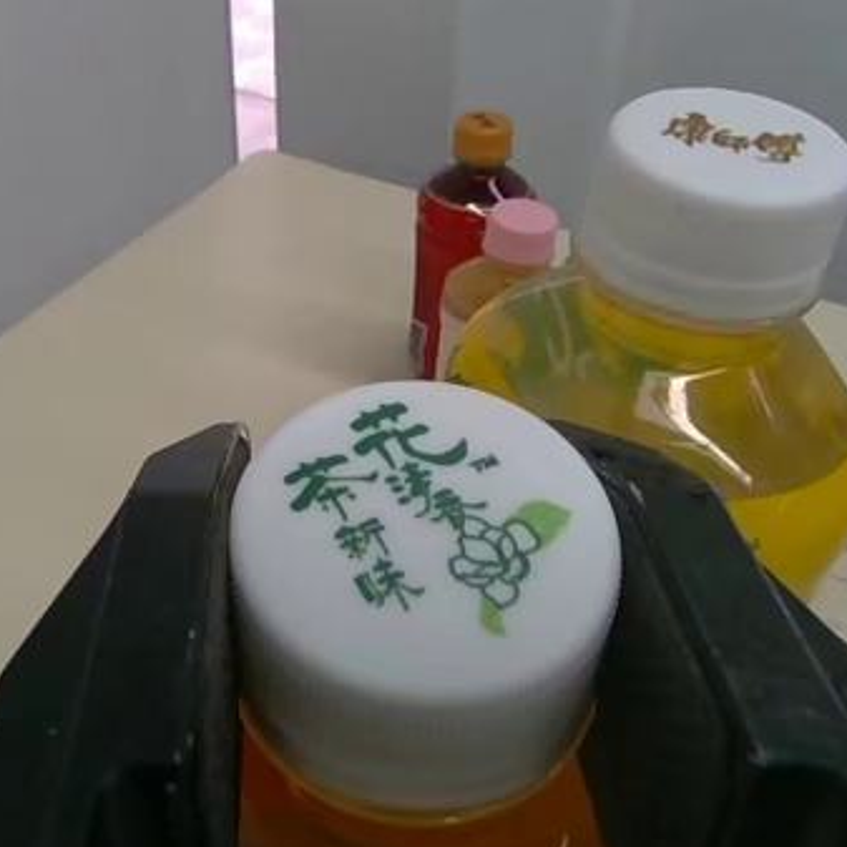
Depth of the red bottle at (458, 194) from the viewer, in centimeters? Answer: 49.2 centimeters
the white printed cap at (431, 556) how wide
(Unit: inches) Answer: 1.1 inches
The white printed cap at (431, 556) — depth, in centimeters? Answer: 7.3 centimeters
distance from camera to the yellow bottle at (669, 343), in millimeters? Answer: 101 millimeters
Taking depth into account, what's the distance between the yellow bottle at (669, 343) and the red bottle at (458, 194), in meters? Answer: 0.400 meters
